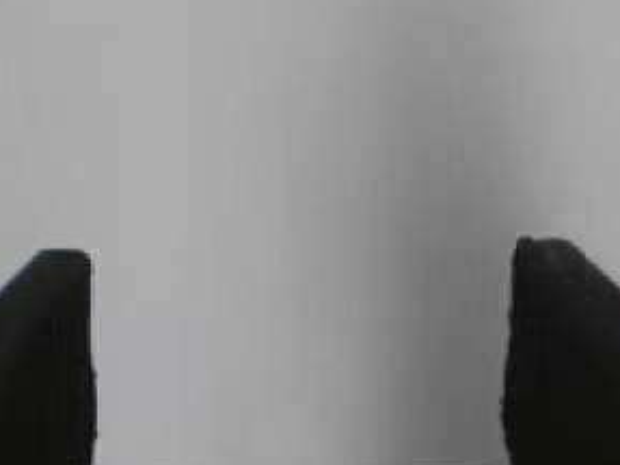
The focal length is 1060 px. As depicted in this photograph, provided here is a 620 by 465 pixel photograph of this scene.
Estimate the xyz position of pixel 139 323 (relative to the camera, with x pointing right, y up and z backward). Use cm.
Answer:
(-6.5, -3.4, -41.2)

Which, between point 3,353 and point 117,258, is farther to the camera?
point 117,258

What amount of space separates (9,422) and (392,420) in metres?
0.33

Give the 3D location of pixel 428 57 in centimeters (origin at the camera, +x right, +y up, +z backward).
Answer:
(4.8, 7.0, -42.3)

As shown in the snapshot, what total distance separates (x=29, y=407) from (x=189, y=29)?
0.34m

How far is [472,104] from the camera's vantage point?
16.56 inches

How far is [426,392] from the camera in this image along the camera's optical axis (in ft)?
1.34

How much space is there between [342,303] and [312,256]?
0.02 m

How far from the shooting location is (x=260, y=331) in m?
0.41

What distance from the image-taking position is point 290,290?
413 millimetres

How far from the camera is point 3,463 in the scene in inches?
3.59

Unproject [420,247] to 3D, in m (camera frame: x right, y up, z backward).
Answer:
(0.043, -0.006, -0.415)

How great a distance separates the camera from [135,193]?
41.8 centimetres

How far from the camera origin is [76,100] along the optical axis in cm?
42.2

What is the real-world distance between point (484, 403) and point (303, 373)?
6.9 cm

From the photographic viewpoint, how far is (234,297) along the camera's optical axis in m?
0.41

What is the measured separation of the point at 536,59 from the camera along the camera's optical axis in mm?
422

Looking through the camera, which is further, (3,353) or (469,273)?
(469,273)

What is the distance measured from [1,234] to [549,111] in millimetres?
221

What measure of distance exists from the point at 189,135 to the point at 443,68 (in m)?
0.11
